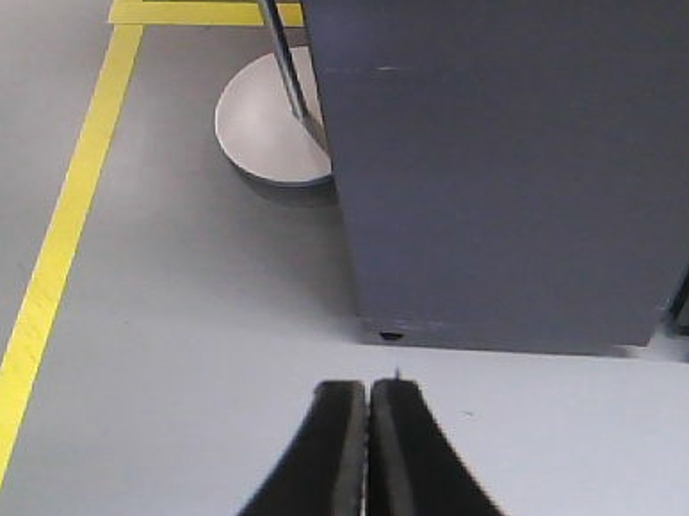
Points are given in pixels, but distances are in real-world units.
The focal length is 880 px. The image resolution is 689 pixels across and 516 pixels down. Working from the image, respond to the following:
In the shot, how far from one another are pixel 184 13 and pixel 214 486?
0.84 meters

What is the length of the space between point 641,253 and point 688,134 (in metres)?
0.20

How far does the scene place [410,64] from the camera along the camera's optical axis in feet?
2.32

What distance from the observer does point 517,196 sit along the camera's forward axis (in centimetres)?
85.1

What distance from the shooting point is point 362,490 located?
0.10 meters

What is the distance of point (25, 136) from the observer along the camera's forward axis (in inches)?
57.12

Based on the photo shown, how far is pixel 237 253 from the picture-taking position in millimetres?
1284

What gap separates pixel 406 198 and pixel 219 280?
47.1cm

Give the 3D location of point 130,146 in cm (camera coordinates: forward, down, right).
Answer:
(140.9, -17.7, -34.1)

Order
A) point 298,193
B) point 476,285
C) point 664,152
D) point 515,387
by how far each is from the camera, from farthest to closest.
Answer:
point 298,193, point 515,387, point 476,285, point 664,152

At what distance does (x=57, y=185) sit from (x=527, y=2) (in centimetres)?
95.2

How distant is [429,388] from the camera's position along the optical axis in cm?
114.3

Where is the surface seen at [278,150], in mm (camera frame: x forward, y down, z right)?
(1331, -163, -101)

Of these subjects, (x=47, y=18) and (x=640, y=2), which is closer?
(x=640, y=2)

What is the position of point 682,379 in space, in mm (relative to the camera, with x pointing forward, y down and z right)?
(1115, 155, 427)

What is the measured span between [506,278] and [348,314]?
0.946ft

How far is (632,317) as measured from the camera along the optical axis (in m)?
1.04

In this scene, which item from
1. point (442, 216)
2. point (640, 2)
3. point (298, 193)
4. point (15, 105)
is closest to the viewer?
point (640, 2)

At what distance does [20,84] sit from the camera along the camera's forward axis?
59.44 inches

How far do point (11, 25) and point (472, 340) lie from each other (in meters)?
1.01

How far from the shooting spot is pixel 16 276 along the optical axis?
4.323 ft

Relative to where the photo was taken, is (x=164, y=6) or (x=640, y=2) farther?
(x=164, y=6)

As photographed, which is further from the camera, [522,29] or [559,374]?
[559,374]
